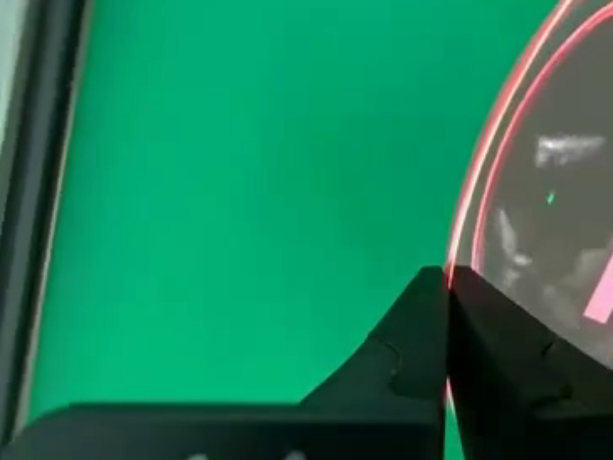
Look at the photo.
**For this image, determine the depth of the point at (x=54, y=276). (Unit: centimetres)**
32.0 centimetres

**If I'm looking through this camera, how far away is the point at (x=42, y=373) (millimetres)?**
331 millimetres

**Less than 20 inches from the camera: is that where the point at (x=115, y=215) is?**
yes

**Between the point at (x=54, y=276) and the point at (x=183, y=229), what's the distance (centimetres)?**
7.4 centimetres

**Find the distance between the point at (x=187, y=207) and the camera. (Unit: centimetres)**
30.9 centimetres

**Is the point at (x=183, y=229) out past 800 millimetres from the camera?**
no

